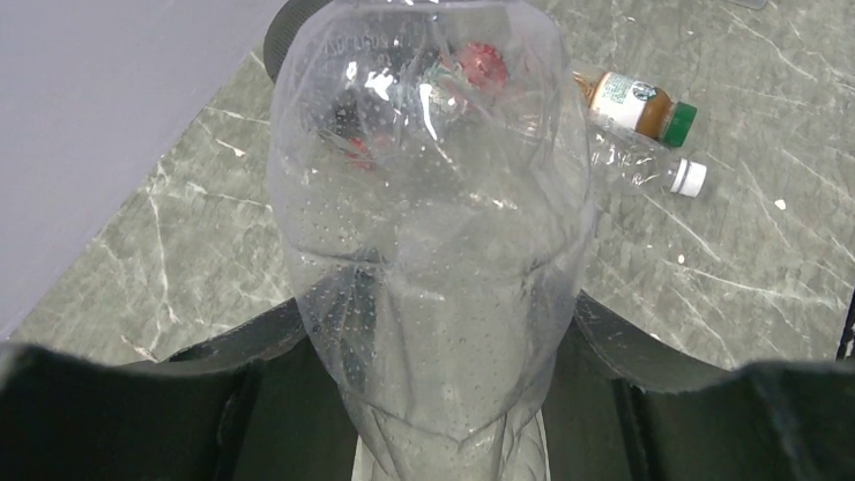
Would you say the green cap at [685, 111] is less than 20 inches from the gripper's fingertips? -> yes
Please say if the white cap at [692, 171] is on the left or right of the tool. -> right
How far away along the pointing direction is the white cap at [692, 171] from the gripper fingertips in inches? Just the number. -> 8.6
